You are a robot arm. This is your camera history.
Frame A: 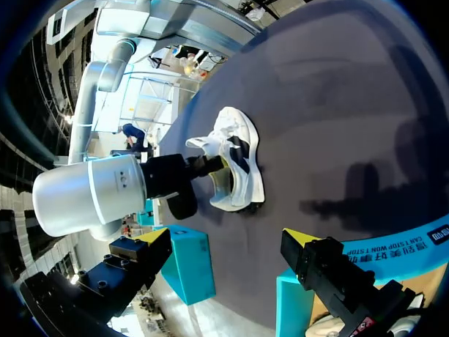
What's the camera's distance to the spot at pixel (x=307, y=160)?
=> Approximately 280 mm
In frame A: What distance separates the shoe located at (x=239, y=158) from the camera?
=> Approximately 352 mm
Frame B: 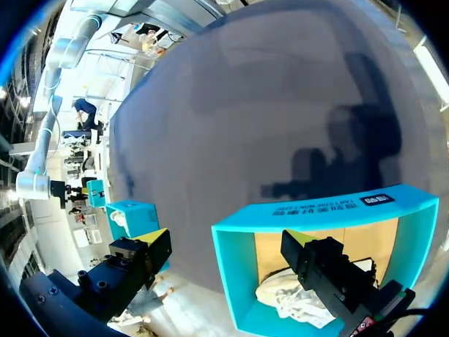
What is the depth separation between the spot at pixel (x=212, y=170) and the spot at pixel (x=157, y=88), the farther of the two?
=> Approximately 141 mm
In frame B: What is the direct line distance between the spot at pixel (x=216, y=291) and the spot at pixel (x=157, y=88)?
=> Approximately 820 mm
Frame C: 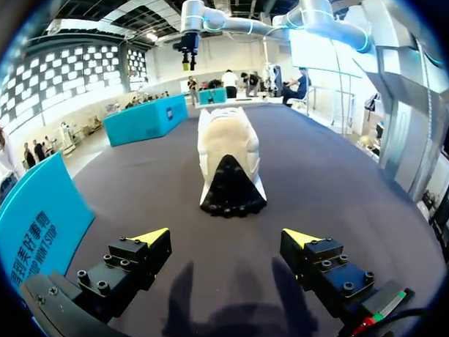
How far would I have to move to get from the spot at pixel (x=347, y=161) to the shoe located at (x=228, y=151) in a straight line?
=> Approximately 309 mm
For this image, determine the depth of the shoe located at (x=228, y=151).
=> Approximately 163 mm
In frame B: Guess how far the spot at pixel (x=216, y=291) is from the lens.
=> Approximately 420 mm
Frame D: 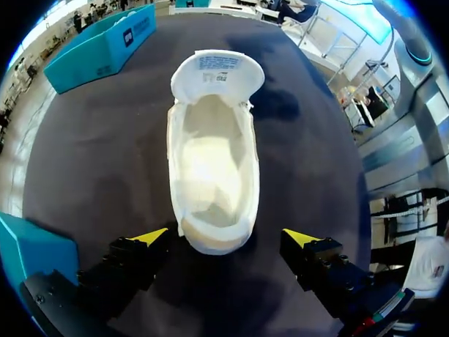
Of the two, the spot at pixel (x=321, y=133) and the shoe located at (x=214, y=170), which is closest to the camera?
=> The shoe located at (x=214, y=170)
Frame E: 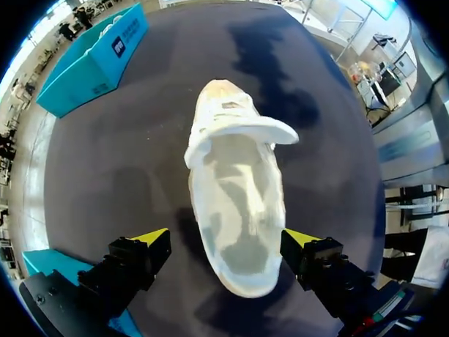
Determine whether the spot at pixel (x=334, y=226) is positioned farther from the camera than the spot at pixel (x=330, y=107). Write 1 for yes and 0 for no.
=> 0
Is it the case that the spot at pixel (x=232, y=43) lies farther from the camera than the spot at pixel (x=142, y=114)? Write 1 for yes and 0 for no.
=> 1
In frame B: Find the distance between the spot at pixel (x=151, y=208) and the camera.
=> Approximately 551 mm
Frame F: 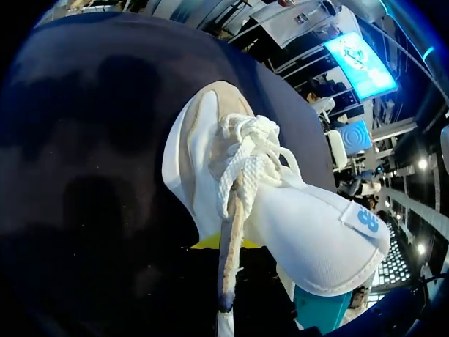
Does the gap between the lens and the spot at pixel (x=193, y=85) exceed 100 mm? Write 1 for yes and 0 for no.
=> 1
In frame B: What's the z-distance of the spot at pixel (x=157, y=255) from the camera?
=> Approximately 83 mm
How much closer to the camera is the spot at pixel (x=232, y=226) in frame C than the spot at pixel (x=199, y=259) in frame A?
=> 321 mm
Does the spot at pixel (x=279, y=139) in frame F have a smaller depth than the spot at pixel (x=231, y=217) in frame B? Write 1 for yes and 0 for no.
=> 0
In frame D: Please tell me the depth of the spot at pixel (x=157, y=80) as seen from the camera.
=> Approximately 283 mm
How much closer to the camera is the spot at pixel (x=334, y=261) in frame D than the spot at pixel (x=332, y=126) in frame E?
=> 212 mm
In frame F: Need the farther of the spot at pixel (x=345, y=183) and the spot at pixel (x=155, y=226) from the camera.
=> The spot at pixel (x=345, y=183)
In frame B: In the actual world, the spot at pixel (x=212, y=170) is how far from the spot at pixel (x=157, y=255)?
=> Approximately 323 mm
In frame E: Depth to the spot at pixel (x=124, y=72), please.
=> Approximately 291 mm
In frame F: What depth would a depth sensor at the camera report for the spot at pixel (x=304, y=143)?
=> Approximately 446 mm
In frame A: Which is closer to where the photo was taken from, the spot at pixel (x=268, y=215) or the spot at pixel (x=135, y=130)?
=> The spot at pixel (x=268, y=215)
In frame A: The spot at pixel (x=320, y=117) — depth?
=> Approximately 257 mm
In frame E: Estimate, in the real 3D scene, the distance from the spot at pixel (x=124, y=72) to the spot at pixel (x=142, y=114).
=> Approximately 188 mm
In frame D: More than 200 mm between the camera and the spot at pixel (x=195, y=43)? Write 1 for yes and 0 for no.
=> 1
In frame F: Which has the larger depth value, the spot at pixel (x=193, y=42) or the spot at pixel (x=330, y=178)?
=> The spot at pixel (x=330, y=178)
